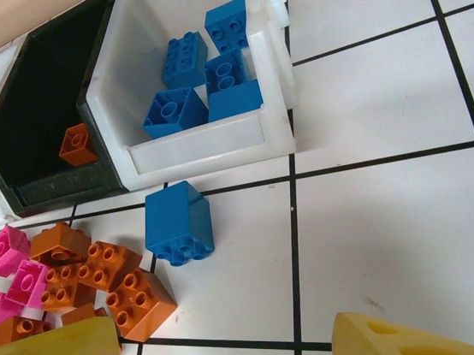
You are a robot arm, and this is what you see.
Would lining up on the black tray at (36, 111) mean heading right? Write 1 for yes and 0 for no. -> 0
Would lining up on the blue brick mean heading right? Write 1 for yes and 0 for no. -> 0
in gripper-cam coordinates, is the black tray an up move or a down move? -> Up
